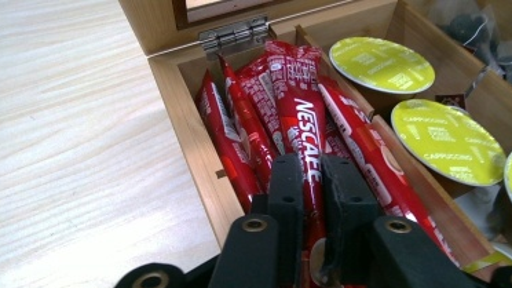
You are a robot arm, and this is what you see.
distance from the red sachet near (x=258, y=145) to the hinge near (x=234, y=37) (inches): 2.9
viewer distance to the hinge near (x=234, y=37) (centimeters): 15.3
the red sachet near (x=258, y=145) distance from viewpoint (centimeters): 11.3
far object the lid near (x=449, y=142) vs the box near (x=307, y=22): box
